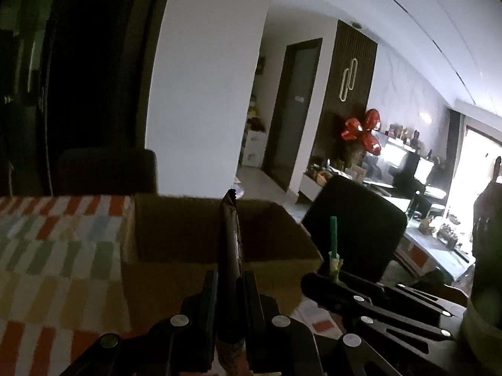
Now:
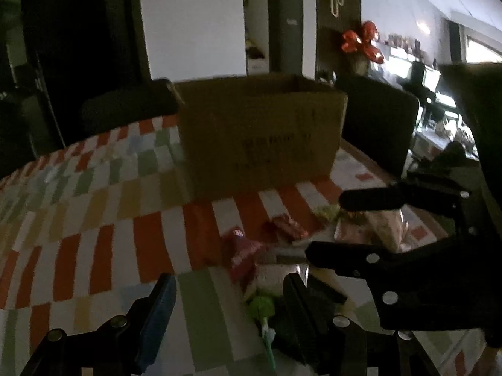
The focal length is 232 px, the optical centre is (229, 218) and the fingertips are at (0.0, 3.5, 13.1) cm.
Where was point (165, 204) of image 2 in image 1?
[105, 326]
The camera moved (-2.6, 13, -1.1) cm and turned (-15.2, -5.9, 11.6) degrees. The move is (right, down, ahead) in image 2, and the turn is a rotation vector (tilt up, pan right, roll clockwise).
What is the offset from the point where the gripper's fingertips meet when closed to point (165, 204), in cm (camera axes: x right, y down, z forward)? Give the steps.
In image 1: (105, 326)
Lens distortion: too large to triangulate
Depth: about 34.2 cm
Right of the camera: about -9.7 cm
Down from the camera: about -2.1 cm
Offset = (right, down, depth) - fingertips = (-9.7, -2.1, 34.2) - (0.0, 3.5, 13.1) = (-9.7, -5.6, 21.1) cm
Between the fingers? no
